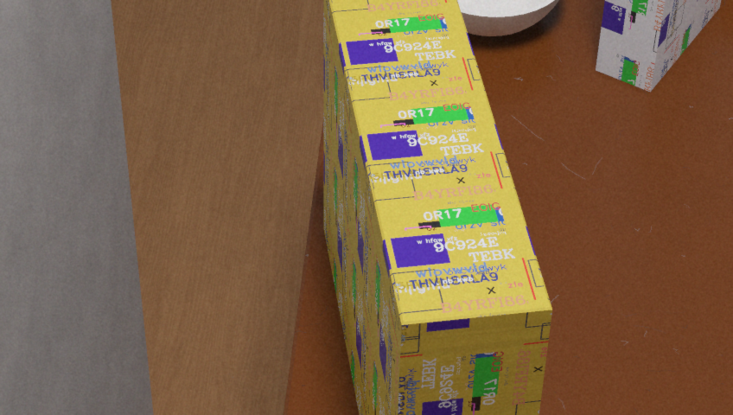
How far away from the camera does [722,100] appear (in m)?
0.988

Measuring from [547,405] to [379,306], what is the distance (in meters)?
0.154

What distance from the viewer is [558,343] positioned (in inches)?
33.76

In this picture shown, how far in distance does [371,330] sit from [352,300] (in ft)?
0.208

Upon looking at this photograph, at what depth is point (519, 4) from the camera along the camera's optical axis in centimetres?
104.1

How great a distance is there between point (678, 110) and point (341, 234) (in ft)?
0.807

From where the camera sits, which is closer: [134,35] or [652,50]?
[652,50]

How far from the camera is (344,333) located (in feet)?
2.805

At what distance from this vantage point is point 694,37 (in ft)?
3.364

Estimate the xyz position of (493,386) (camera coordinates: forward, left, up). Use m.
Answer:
(0.681, -0.048, -0.068)

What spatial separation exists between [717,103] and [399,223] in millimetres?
356

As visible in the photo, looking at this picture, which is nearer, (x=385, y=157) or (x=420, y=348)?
(x=420, y=348)

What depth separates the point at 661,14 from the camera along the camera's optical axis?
0.954 m

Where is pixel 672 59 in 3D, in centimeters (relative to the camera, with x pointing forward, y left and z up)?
(100.4, -17.1, 8.3)

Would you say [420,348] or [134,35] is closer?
[420,348]

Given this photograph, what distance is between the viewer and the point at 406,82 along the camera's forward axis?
2.448ft

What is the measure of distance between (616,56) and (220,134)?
51.38 inches

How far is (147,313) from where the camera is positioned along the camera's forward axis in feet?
6.673

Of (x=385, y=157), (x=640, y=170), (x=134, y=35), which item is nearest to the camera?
(x=385, y=157)

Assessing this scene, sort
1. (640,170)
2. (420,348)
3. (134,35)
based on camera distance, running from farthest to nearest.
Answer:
(134,35) > (640,170) > (420,348)

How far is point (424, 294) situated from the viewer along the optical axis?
65.9 centimetres

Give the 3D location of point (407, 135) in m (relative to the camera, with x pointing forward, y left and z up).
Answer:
(0.722, -0.016, 0.029)

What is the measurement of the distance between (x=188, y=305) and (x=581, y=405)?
1.250 m
